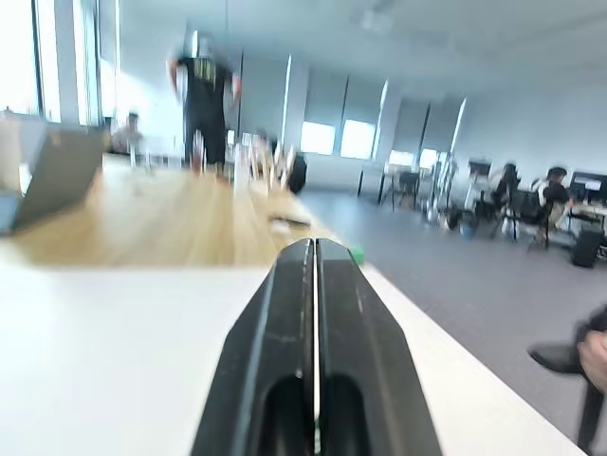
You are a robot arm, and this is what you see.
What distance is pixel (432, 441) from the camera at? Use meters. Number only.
0.051
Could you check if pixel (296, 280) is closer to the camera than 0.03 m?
No
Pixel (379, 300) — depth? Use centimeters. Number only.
6.6
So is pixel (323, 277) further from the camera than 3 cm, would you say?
Yes
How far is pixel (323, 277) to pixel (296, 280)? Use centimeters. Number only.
0.7
